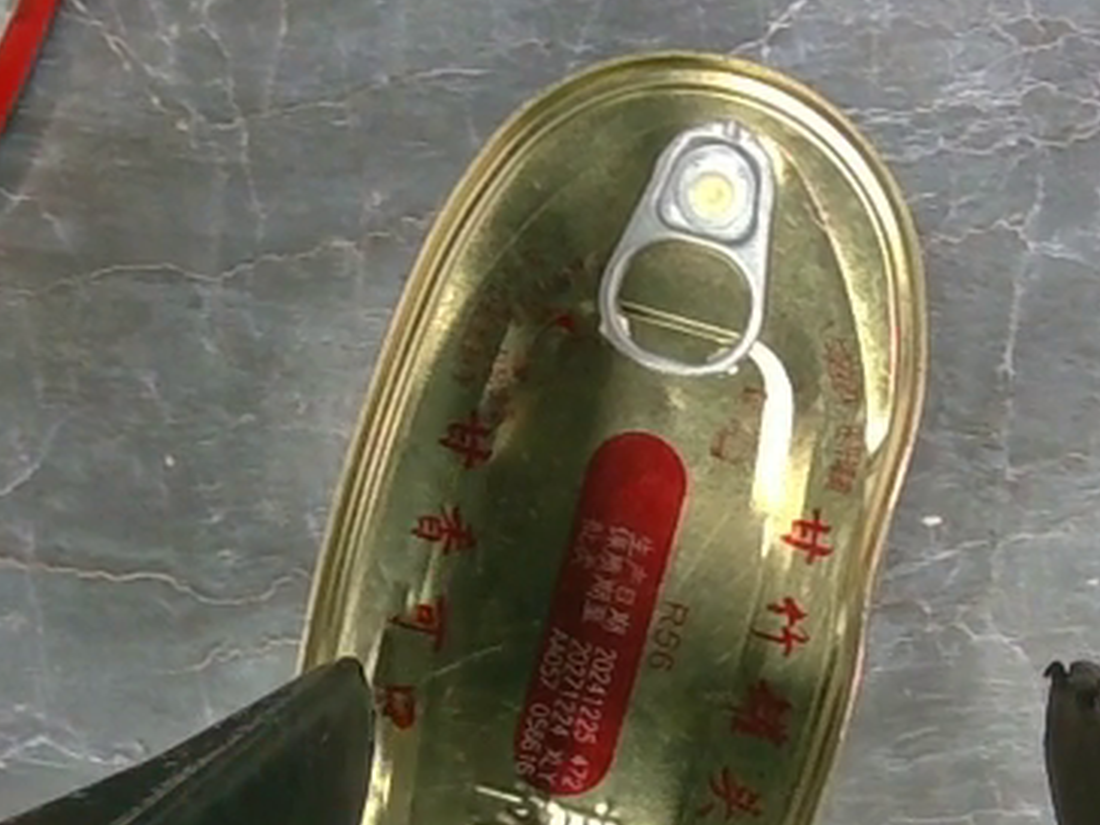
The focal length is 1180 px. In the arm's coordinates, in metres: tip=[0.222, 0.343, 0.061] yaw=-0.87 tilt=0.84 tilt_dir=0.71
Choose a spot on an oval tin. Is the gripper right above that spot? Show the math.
Oval tin: at (593, 569)
Going straight down, the gripper lands at: (706, 692)
Gap right in the picture ≈ -0.015 m
Gap up in the picture ≈ 0.016 m
Picture right, in the arm's axes = (cos(yaw), sin(yaw)) = (cos(-0.87), sin(-0.87)) = (0.645, -0.764)
Picture up, in the arm's axes = (-sin(yaw), cos(yaw)) = (0.764, 0.645)
Move = gap right * picture right + gap up * picture up = -0.015 * (0.645, -0.764) + 0.016 * (0.764, 0.645) = (0.003, 0.022) m
Target = tip + move = (0.222, 0.343) + (0.003, 0.022) = (0.225, 0.365) m
Distance to move = sqrt(0.003^2 + 0.022^2) = 0.022 m
Lined up (within 0.02 m)? 0.022 >= 0.02, so no
